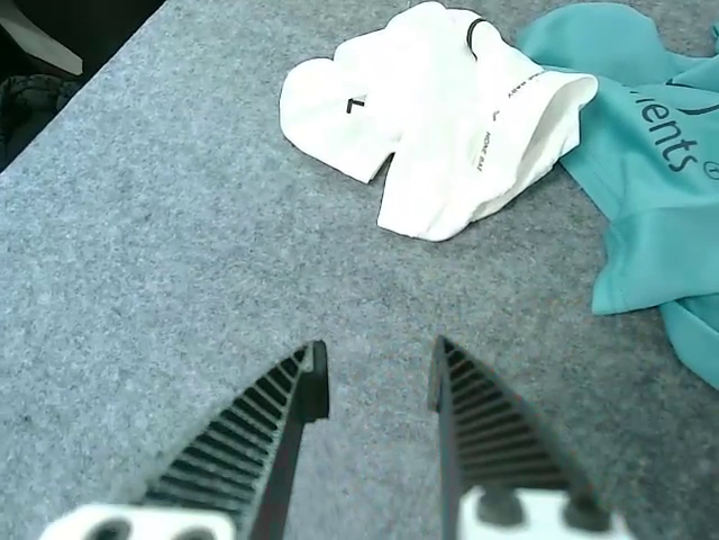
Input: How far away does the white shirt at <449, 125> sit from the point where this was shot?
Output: 11.8 inches.
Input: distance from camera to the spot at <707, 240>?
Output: 10.0 inches.
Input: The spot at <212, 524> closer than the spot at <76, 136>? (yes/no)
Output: Yes.
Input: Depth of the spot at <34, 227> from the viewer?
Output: 14.2 inches.
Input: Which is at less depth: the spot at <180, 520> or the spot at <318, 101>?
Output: The spot at <180, 520>.
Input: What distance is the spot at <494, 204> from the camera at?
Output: 12.0 inches.
